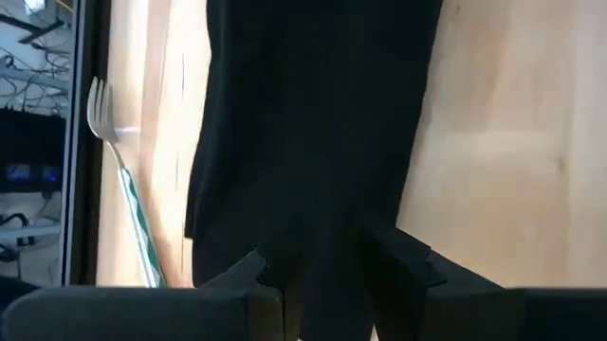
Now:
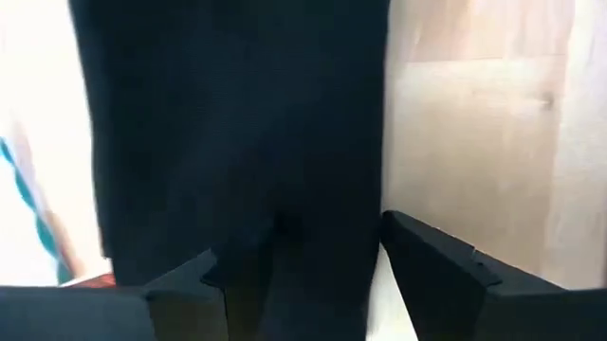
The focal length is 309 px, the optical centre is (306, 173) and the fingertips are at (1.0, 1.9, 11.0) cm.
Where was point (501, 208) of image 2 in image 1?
[525, 245]
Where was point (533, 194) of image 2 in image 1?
[552, 235]
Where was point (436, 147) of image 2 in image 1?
[462, 190]
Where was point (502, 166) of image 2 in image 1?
[523, 211]
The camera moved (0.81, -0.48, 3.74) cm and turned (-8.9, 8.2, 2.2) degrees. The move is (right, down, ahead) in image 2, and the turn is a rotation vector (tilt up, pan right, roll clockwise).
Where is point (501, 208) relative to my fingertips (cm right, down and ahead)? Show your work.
In image 1: (525, 245)
Lens distortion: small
Without the rotation = (525, 245) rotated by (8.9, -8.2, -2.2) degrees = (462, 185)
Parallax in x = 462 - 501 = -39 px
Pixels from centre = 462 - 306 = 156 px
Depth = (focal length * move right - pixels from centre * move ahead) / parallax = (309 * 0.81 - 156 * 3.74) / (-39) = (250.29 - 583.44) / (-39) = -333.15 / (-39) = 8.5 cm
Right of the camera = (x - centre x) * depth / focal length = (501 - 306) * 8.5 / 309 = 5.4 cm
Down from the camera = (y - centre y) * depth / focal length = (208 - 173) * 8.5 / 309 = 1.0 cm
From the fingertips = (right, down, depth) - fingertips = (5.4, 1.0, 8.5) - (1.0, 1.9, 11.0) = (4.4, -0.9, -2.5) cm
Is that point where the fingertips would close? maybe
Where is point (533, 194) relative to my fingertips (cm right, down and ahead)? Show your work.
In image 1: (552, 235)
Lens distortion: small
Without the rotation = (552, 235) rotated by (8.9, -8.2, -2.2) degrees = (485, 175)
Parallax in x = 485 - 533 = -48 px
Pixels from centre = 485 - 306 = 179 px
Depth = (focal length * move right - pixels from centre * move ahead) / parallax = (309 * 0.81 - 179 * 3.74) / (-48) = (250.29 - 669.46) / (-48) = -419.17 / (-48) = 8.7 cm
Right of the camera = (x - centre x) * depth / focal length = (533 - 306) * 8.7 / 309 = 6.4 cm
Down from the camera = (y - centre y) * depth / focal length = (194 - 173) * 8.7 / 309 = 0.6 cm
From the fingertips = (right, down, depth) - fingertips = (6.4, 0.6, 8.7) - (1.0, 1.9, 11.0) = (5.4, -1.3, -2.3) cm
Is that point where the fingertips would close? no
